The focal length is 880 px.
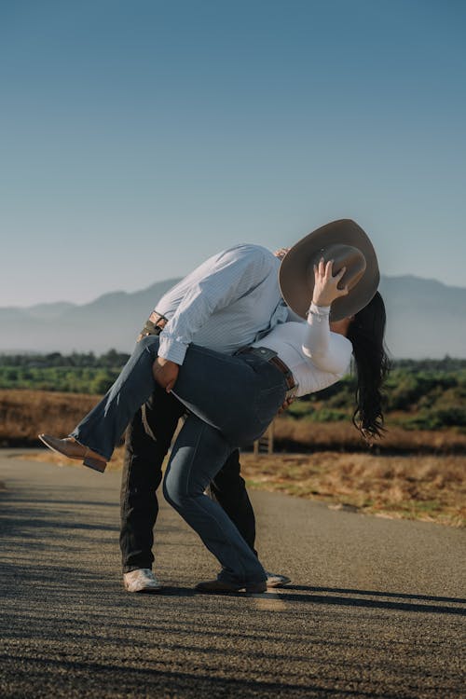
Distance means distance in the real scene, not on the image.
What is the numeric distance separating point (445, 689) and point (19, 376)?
229 ft

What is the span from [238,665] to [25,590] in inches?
59.3

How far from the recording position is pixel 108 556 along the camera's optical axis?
5.16m

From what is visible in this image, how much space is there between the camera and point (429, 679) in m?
2.60

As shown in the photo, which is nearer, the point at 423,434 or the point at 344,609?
the point at 344,609

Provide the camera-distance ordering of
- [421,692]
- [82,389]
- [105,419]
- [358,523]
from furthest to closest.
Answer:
[82,389]
[358,523]
[105,419]
[421,692]

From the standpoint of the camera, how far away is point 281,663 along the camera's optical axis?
8.74 feet

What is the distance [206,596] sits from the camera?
3.86 metres

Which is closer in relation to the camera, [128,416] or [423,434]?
[128,416]

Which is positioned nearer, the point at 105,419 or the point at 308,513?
the point at 105,419

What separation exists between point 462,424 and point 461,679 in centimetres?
4607

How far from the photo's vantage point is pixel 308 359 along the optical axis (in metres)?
3.86

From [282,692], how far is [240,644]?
0.49 m

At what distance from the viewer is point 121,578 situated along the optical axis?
4348 millimetres

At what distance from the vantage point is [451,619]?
364 centimetres

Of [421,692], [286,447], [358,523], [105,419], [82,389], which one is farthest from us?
[82,389]

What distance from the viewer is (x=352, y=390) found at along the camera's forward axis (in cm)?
438

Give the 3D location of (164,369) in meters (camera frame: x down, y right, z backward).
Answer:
(0.08, -0.29, -3.64)

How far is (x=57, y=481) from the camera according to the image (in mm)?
12648

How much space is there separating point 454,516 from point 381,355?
180 inches

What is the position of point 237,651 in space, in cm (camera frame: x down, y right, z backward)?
(95, 1, -275)

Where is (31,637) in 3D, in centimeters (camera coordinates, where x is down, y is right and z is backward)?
(92, -64, -279)

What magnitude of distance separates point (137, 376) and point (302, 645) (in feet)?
4.32
